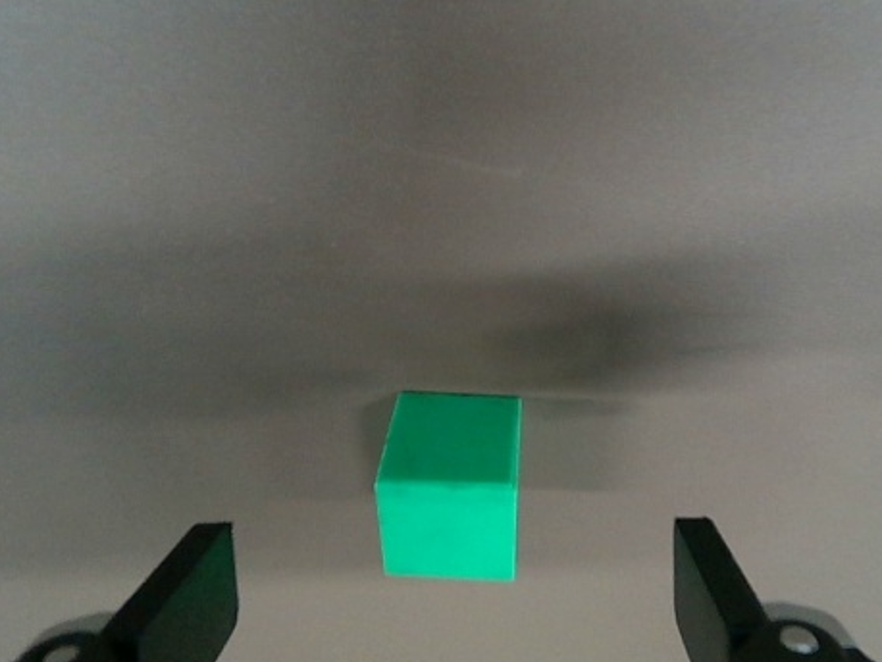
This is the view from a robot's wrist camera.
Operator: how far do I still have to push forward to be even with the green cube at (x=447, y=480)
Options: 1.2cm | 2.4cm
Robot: 2.4cm
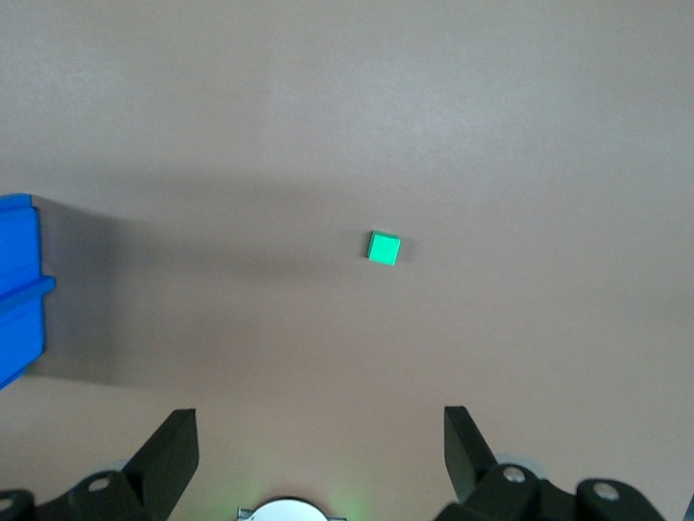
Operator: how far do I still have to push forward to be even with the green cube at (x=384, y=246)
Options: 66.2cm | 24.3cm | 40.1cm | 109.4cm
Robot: 40.1cm
